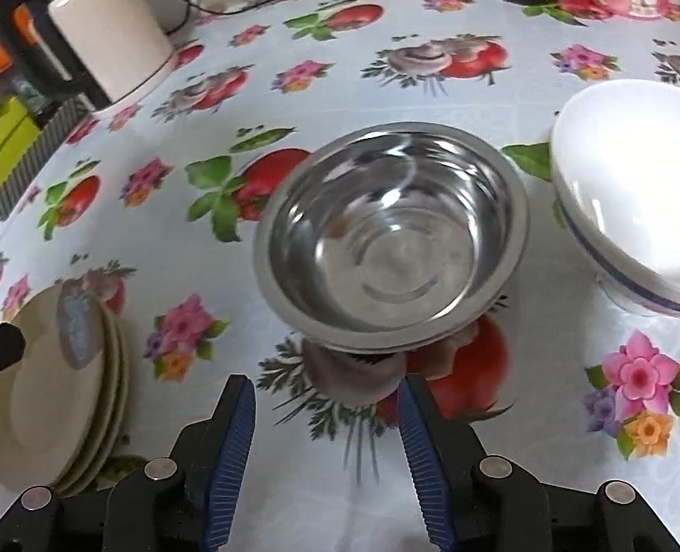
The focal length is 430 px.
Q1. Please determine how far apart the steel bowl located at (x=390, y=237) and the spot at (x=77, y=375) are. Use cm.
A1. Roughly 20.5 cm.

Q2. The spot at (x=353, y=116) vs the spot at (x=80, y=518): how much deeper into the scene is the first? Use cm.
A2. Roughly 24.1 cm.

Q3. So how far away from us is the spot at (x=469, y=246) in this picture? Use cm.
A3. Roughly 21.5 cm.

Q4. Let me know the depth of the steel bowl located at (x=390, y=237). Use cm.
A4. Roughly 23.3 cm.

